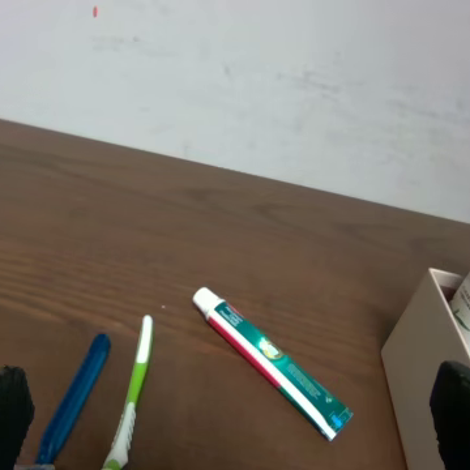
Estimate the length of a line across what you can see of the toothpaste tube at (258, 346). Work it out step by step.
Real span ≈ 14.4 cm
Edge pixels: (199, 289), (341, 426)
Apparent span = √((341 − 199)² + (426 − 289)²) = 197 px
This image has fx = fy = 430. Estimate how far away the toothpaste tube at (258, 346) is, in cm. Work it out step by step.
Depth = focal length × real span ÷ apparent span = 430 × 14.4 ÷ 197 = 31.4 cm
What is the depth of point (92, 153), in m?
0.566
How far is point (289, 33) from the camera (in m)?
0.512
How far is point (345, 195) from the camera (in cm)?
62.3
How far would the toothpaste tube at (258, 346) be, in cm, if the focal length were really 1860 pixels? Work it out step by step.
Depth = focal length × real span ÷ apparent span = 1860 × 14.4 ÷ 197 = 136.0 cm
